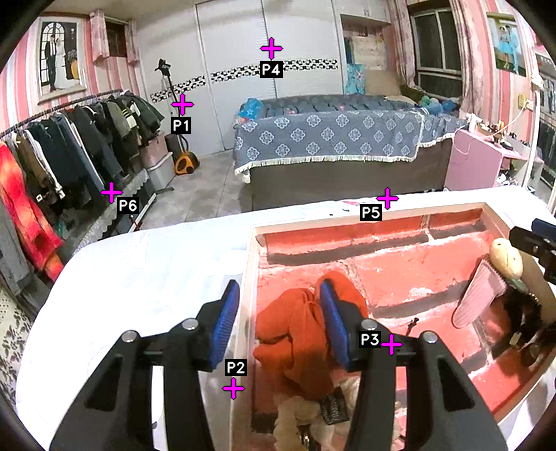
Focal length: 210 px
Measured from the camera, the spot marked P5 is 29.1cm away.
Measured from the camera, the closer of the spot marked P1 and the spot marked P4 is the spot marked P4.
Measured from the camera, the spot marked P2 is 10.0cm away.
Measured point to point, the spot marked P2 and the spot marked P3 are 9.7cm apart.
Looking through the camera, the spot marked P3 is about 6.1cm away.
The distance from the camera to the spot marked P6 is 140.5cm.
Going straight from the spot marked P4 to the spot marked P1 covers 154.7cm.
